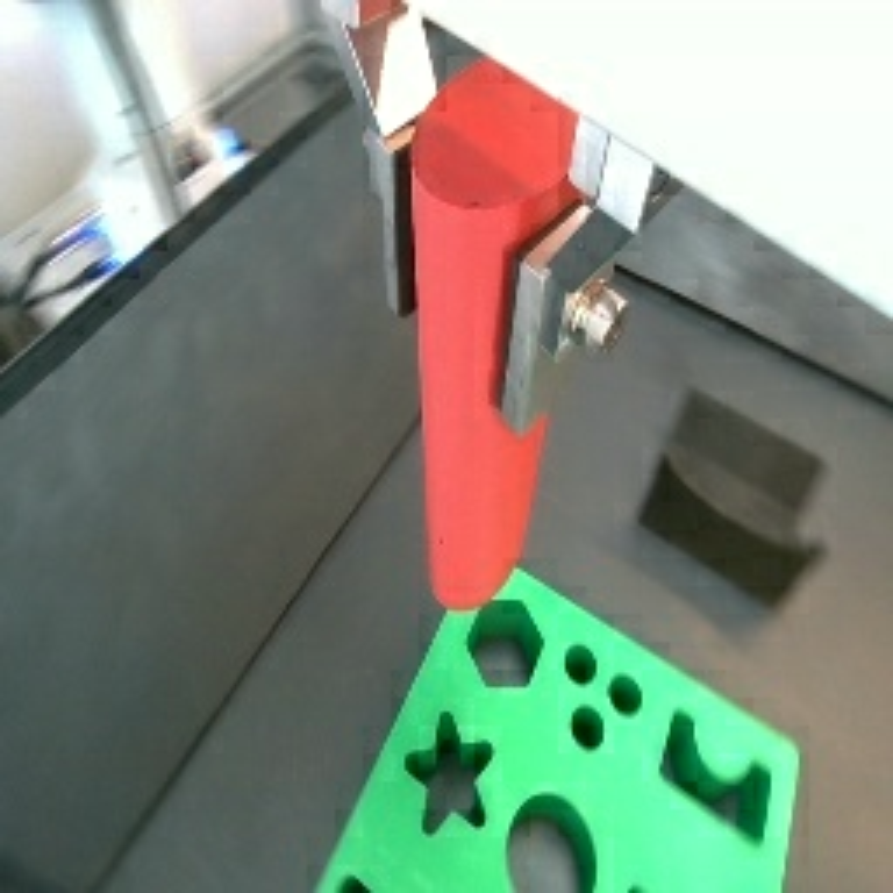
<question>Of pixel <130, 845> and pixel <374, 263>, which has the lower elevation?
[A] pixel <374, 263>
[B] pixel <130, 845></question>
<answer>B</answer>
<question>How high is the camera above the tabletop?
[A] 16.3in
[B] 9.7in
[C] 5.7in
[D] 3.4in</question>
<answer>A</answer>
